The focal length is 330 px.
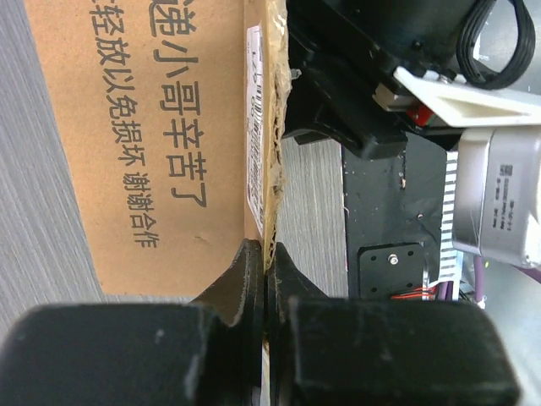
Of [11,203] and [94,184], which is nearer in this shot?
[94,184]

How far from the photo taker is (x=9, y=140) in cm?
30.6

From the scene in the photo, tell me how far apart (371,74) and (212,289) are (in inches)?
3.75

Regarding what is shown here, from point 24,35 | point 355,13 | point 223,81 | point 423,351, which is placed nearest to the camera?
point 423,351

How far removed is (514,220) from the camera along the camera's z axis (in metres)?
0.11

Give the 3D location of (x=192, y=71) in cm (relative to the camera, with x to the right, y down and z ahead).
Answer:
(-3.6, -6.1, 15.2)

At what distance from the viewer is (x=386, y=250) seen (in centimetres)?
36.0

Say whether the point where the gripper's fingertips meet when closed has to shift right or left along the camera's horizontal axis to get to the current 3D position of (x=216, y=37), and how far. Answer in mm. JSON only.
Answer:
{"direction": "left", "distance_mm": 20}

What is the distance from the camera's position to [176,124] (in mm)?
164

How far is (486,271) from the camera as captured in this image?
14.75 inches

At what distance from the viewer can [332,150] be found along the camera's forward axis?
32.2cm

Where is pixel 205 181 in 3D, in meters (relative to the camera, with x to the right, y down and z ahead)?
(-0.035, -0.012, 0.177)

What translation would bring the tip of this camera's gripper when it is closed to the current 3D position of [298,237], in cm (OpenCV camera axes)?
(3.2, 1.6, 20.3)

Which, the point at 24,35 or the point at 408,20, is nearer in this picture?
the point at 408,20

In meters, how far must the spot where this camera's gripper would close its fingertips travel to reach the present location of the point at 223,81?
0.08

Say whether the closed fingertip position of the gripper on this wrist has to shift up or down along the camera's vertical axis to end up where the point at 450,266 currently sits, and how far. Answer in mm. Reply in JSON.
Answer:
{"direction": "down", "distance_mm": 50}

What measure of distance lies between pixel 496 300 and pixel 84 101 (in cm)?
45.5

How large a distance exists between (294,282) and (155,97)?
0.12m

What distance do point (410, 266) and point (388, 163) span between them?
123 millimetres

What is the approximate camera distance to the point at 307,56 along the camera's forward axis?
14.2 centimetres

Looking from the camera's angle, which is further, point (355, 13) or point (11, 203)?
point (11, 203)

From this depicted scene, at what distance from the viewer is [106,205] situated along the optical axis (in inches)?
7.42

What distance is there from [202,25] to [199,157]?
61 mm

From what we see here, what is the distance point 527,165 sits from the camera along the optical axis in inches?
4.05

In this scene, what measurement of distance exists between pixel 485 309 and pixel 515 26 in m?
0.30

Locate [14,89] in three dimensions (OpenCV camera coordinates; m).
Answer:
(-0.228, -0.103, 0.292)

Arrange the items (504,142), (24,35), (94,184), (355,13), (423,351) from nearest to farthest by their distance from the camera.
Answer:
(423,351) < (504,142) < (355,13) < (94,184) < (24,35)
